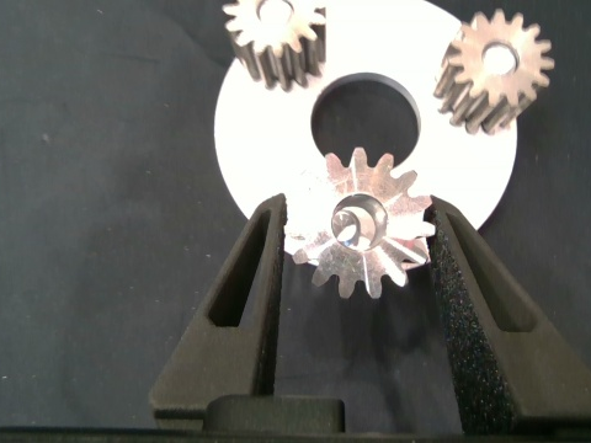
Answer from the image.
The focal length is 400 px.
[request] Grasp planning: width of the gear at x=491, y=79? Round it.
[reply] 4 cm
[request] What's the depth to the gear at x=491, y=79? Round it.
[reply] 16 cm
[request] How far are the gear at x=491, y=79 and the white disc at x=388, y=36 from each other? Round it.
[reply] 6 cm
